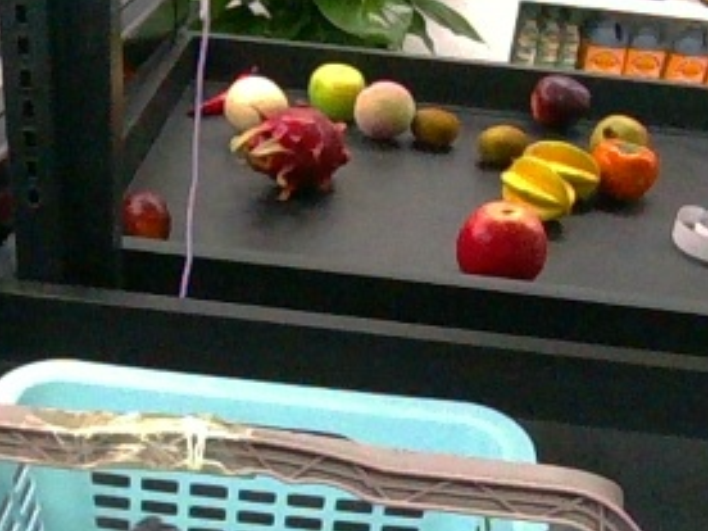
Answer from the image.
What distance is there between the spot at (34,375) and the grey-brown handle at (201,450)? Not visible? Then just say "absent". 27.6 centimetres.
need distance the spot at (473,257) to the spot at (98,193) 43.0 centimetres.
